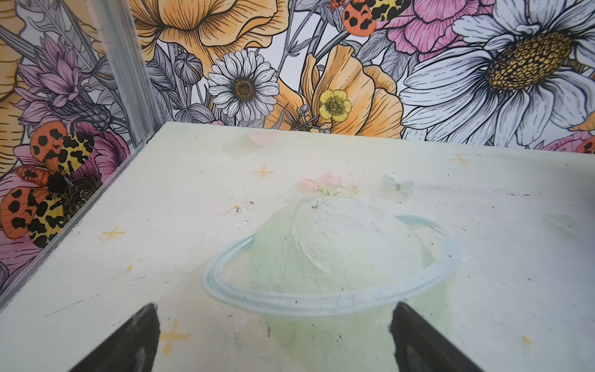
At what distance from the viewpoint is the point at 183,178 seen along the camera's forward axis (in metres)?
0.33

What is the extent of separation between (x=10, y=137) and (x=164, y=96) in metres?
0.24

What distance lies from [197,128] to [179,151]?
6.8 cm

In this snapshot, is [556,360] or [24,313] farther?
[556,360]

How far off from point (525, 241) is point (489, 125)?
0.739 ft

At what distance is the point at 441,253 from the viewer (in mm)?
276

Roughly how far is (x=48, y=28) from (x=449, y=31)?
20.84 inches

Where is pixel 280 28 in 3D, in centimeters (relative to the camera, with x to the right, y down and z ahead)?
(-2.8, -22.7, 36.4)

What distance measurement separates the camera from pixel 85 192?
32.3 centimetres

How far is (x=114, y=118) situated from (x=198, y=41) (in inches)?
7.22

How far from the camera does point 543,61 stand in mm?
385

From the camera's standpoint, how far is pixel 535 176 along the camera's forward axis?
0.40 m

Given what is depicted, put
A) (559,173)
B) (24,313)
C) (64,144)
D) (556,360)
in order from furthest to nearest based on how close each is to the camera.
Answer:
(559,173) > (64,144) > (556,360) > (24,313)

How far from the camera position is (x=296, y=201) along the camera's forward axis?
0.32m

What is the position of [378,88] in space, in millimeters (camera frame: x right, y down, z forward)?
(134, -153, 412)

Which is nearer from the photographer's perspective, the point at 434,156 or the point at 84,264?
the point at 84,264

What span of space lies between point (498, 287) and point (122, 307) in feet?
1.17

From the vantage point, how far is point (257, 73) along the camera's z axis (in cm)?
40.2

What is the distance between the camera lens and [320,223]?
29.2 cm

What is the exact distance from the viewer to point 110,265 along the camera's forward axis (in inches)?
8.80

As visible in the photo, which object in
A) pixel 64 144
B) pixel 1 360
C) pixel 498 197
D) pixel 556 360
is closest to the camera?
pixel 1 360

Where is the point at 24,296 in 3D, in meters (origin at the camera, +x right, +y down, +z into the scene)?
(-0.247, 0.093, 0.195)

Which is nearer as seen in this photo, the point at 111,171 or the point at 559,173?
the point at 111,171
